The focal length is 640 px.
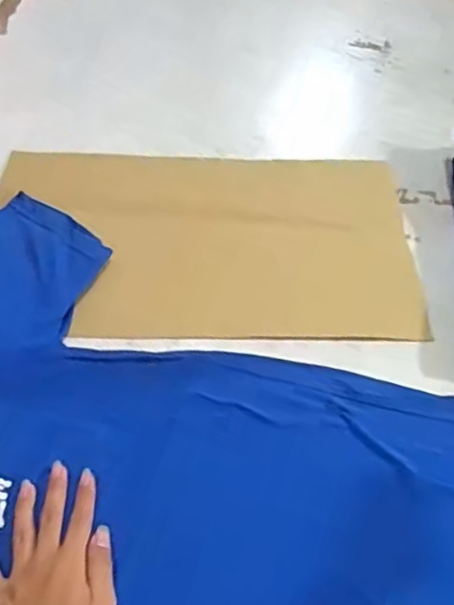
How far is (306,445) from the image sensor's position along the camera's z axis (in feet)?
1.757

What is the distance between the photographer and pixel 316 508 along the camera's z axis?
19.77 inches

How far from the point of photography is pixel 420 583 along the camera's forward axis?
470mm

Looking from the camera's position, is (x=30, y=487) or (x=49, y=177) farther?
(x=49, y=177)

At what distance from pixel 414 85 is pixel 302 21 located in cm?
23.2

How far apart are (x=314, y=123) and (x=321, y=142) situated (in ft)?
0.142

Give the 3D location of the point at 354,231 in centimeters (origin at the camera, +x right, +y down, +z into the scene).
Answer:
(13.4, -7.5, 66.2)

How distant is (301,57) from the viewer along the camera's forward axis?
37.63 inches

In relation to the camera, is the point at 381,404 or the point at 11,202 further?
the point at 11,202

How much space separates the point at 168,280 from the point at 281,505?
0.239 metres

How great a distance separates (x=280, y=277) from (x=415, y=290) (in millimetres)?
137

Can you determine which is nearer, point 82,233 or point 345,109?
point 82,233

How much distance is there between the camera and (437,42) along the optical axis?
100.6cm

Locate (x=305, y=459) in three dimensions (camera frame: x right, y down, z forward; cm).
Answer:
(6.5, 12.8, 52.9)

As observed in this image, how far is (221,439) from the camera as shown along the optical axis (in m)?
0.534

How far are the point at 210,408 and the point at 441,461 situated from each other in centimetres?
19.7

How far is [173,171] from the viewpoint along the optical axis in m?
0.713

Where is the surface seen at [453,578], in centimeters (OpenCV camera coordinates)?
(16.5, 20.0, 47.1)

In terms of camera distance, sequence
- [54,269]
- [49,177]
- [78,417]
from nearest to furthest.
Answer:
[78,417] → [54,269] → [49,177]

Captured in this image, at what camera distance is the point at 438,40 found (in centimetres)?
100.8

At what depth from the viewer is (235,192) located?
691 millimetres

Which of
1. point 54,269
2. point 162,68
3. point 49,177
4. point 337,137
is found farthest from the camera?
point 162,68

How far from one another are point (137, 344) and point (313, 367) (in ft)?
0.538
